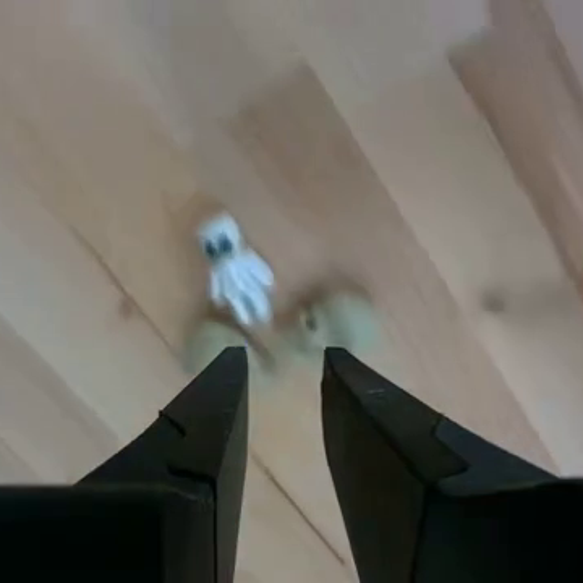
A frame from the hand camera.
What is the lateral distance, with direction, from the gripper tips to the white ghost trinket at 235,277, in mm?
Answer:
Something like 14 millimeters left.
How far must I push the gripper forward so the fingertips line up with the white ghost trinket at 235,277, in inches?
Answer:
Around 2.1 inches to go.
